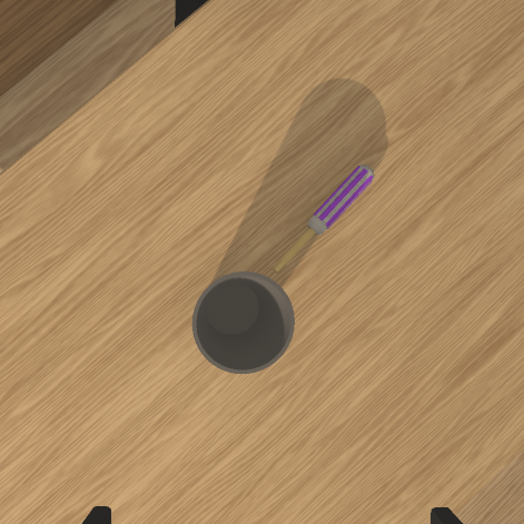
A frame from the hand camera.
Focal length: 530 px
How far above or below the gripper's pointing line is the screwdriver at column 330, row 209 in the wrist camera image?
up: 8.1 cm
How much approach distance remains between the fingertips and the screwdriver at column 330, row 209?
around 33.3 cm
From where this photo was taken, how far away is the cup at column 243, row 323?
around 46.1 cm
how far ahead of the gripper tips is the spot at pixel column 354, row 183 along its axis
around 33.6 cm
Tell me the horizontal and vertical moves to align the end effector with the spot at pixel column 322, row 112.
right: 6.1 cm and up: 16.5 cm
